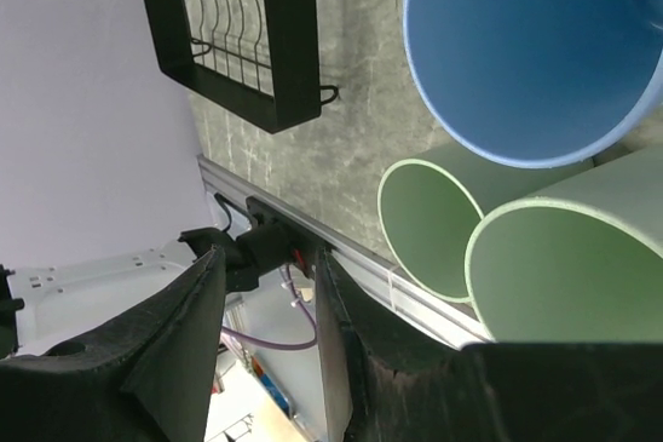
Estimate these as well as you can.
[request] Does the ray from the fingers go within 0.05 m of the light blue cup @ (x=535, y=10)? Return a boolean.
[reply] false
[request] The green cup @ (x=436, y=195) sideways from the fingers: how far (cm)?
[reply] 9.1 cm to the right
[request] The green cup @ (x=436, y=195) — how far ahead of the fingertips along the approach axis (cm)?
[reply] 9.7 cm
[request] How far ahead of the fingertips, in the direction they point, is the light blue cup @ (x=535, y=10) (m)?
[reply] 0.103 m
